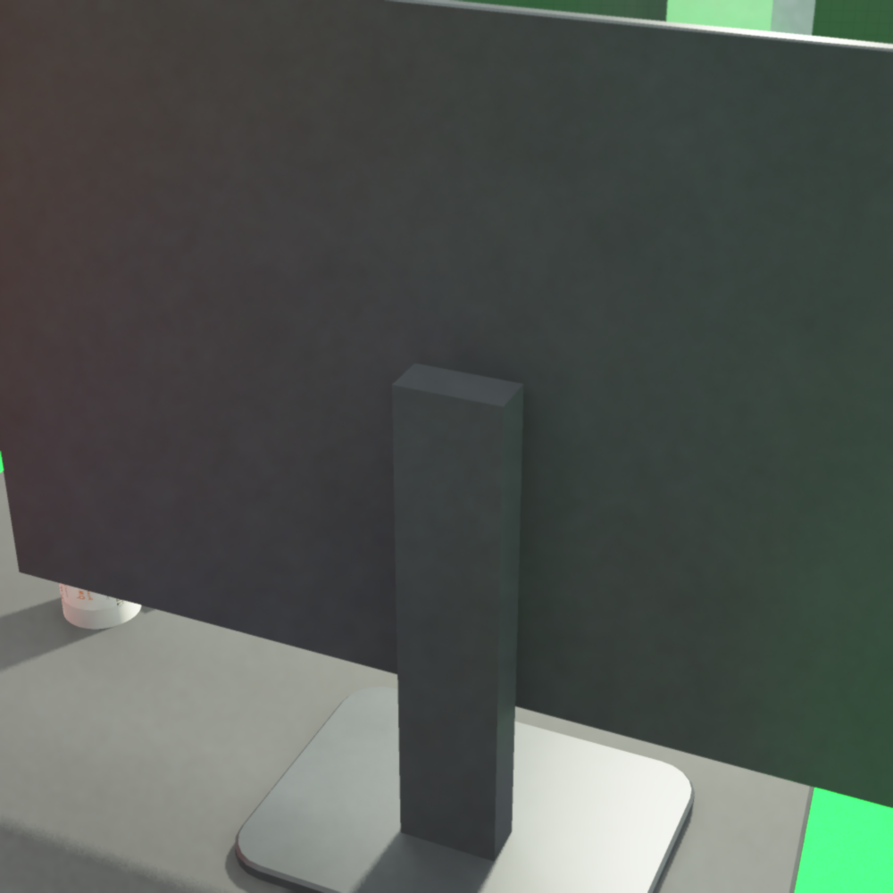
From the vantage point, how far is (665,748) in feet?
3.03

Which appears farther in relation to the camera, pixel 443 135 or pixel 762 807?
pixel 762 807

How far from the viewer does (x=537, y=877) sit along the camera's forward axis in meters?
0.82

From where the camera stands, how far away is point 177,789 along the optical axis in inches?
35.06

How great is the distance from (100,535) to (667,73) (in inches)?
16.82

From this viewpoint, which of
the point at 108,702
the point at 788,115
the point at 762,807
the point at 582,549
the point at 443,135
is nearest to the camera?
the point at 788,115

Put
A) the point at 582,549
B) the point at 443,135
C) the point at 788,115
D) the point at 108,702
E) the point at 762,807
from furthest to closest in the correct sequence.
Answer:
the point at 108,702, the point at 762,807, the point at 582,549, the point at 443,135, the point at 788,115

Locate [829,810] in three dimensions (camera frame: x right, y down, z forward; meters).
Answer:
(0.446, 0.424, 1.819)

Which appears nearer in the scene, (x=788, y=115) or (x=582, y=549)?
(x=788, y=115)

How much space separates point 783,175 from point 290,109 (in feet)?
0.74

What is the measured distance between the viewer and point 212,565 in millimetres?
852

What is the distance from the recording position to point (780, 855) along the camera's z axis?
84.4 centimetres

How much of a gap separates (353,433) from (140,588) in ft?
0.62

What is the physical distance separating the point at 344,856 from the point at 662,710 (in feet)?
0.63

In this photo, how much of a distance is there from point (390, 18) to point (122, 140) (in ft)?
0.53

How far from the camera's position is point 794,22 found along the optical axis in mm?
3100

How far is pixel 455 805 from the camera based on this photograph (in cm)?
81.9

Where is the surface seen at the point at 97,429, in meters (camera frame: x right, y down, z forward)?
(-0.188, -0.009, 0.842)

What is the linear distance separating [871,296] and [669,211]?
0.09m

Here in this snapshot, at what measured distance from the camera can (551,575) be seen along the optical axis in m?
0.76

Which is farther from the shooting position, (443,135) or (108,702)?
(108,702)

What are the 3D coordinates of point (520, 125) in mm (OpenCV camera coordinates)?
(31, -136, 662)

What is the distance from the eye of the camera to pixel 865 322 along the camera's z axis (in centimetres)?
63.9
